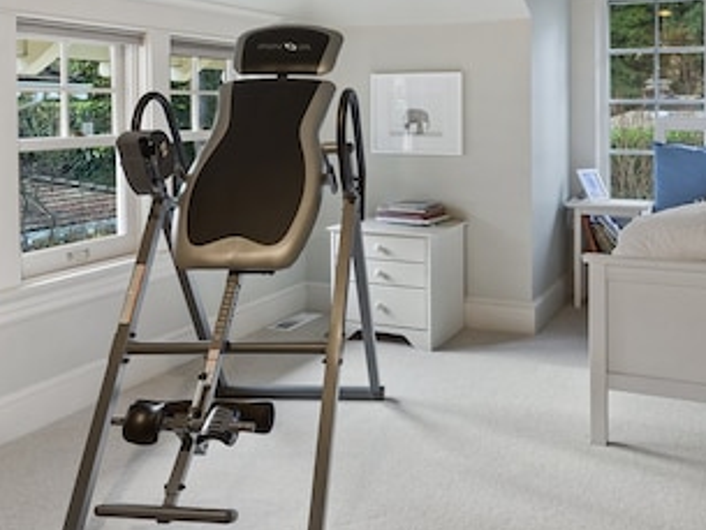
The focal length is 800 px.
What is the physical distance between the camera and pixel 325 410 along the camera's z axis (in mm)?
2307

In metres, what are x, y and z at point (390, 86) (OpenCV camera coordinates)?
(0.23, -1.05, 4.66)

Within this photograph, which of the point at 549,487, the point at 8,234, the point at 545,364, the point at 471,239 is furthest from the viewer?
the point at 471,239

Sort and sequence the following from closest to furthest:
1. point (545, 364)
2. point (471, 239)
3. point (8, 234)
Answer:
point (8, 234)
point (545, 364)
point (471, 239)

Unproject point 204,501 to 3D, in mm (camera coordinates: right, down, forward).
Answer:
(-444, 728, 2617)

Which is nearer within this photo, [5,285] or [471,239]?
[5,285]

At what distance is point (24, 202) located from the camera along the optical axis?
3.44m

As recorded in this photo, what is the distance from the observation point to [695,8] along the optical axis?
469 centimetres

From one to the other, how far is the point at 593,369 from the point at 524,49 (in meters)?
2.10

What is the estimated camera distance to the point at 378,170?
15.7 ft

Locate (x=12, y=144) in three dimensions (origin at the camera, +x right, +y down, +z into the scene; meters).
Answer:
(-1.24, -0.45, 3.15)

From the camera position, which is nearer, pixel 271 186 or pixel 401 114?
pixel 271 186

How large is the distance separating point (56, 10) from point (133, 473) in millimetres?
1782

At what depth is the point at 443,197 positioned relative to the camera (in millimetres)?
4605

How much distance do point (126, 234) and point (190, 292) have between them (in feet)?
2.91

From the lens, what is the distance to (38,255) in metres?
3.50

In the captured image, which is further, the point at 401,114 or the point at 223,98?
the point at 401,114

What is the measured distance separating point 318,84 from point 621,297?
1294mm

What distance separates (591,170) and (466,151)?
40.6 inches

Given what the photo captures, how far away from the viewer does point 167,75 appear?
3916 millimetres

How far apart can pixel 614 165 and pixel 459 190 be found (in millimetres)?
1239

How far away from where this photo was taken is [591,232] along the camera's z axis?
15.4 ft

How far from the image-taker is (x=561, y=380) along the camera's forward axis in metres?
3.56
